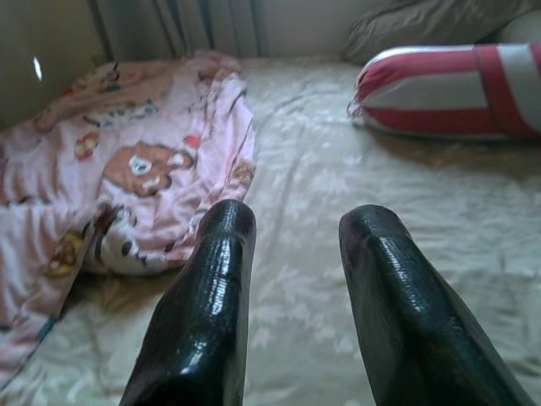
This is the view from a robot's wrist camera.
I want the one farther from the camera, the surface at column 114, row 155 or the surface at column 529, row 300.
the surface at column 114, row 155
How do the surface at column 478, row 216 and the surface at column 336, row 88 compare, which is closer to the camera?
the surface at column 478, row 216
At what distance from the camera does the surface at column 3, row 287 appear? Answer in inches.
18.1 inches
Estimate depth: the surface at column 174, row 49. Answer in inches.
56.6 inches
